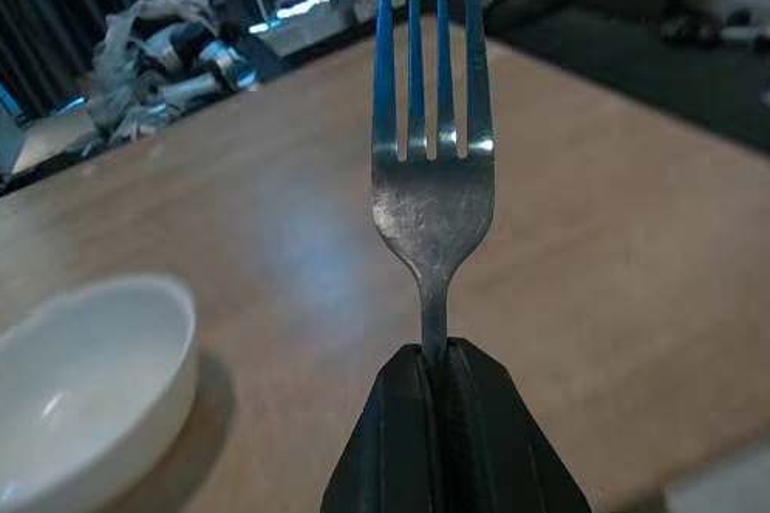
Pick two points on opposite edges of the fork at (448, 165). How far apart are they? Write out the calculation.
Physical size ~ 2.3 cm
Edges: (371, 168), (492, 164)
Size in pixels = sqrt((492 - 371)**2 + (168 - 164)**2) = 121 px
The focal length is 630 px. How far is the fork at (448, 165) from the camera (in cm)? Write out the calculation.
Depth = focal length * physical size / size in pixels = 630 * 2.3 / 121 = 12.0 cm
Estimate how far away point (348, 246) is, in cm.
37.6
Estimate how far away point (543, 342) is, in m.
0.266
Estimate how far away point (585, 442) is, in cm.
22.3
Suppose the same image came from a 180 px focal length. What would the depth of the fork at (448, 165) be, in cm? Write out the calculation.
Depth = focal length * physical size / size in pixels = 180 * 2.3 / 121 = 3.4 cm
